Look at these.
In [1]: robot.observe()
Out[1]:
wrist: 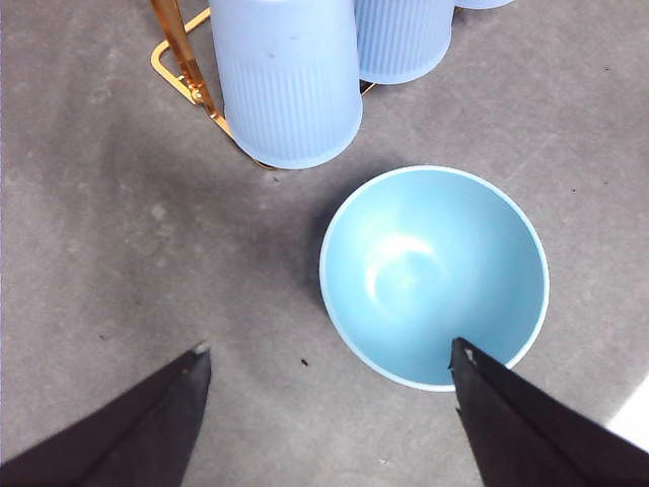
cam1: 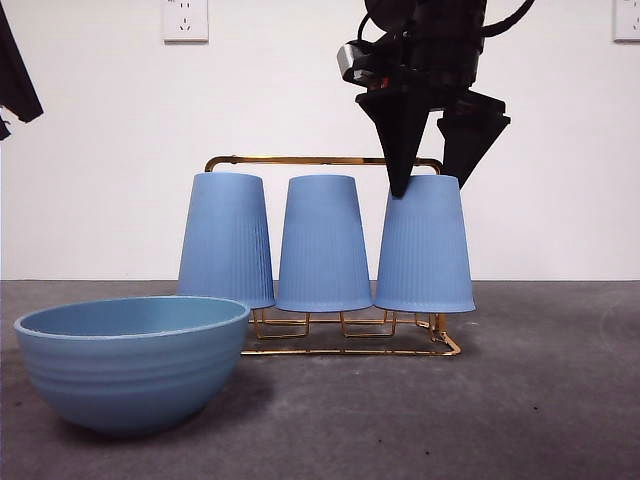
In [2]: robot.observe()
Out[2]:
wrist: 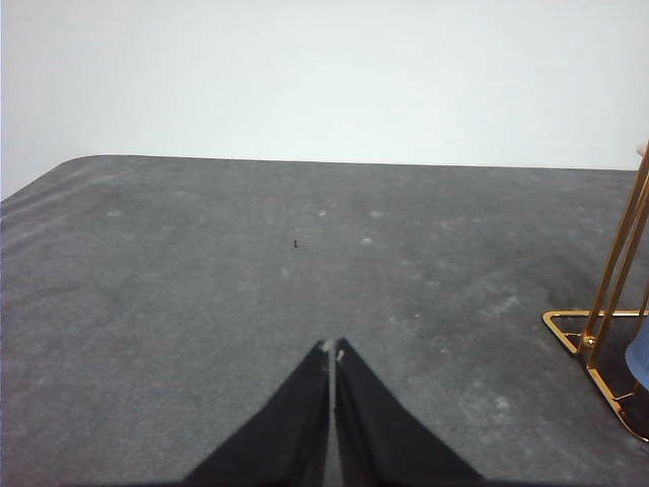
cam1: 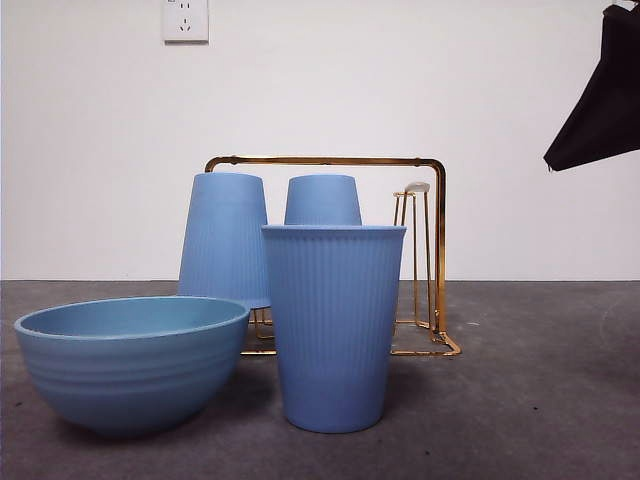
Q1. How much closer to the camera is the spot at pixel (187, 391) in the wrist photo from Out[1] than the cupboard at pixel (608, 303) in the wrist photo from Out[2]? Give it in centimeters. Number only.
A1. 21.0

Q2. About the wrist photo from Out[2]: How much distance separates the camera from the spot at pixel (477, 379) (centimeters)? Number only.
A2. 32.5

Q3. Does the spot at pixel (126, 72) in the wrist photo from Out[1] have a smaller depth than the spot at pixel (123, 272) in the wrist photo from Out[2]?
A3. yes

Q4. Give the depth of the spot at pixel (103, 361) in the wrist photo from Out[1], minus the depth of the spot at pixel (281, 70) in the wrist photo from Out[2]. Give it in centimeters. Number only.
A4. -39.9

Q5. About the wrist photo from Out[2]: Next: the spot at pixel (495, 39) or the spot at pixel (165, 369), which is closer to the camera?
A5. spot at pixel (165, 369)

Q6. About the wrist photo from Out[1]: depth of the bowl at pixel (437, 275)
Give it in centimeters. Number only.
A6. 30.1

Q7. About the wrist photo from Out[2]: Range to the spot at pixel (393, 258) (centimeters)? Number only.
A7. 48.1

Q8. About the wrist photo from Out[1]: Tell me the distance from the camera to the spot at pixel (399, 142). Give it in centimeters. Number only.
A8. 33.2

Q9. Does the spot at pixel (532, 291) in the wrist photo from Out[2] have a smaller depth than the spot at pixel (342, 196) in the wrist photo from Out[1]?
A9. no

